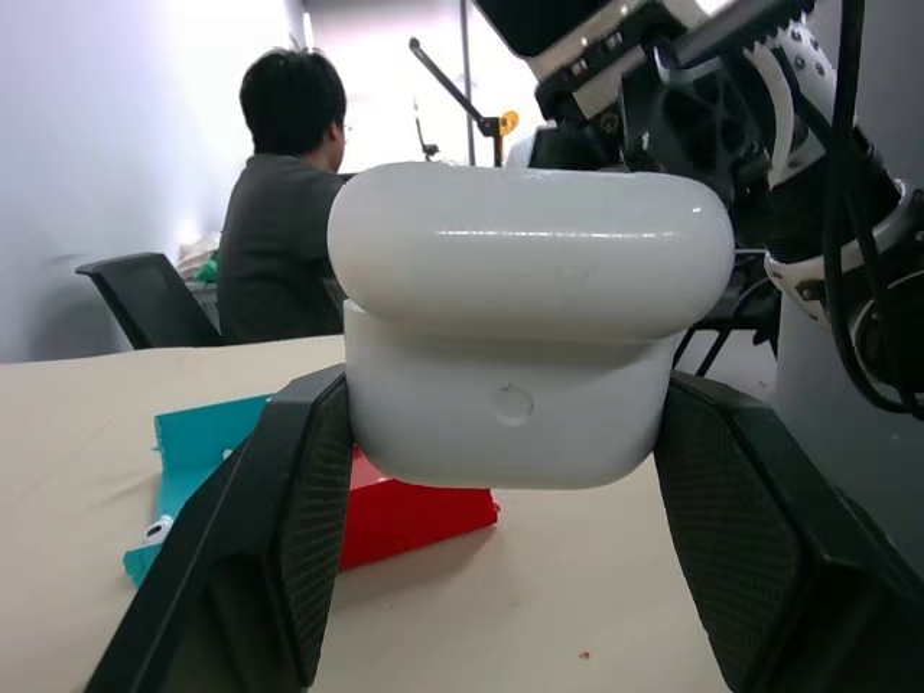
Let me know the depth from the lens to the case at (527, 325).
7.7 cm

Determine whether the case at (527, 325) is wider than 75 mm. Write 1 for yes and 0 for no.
0

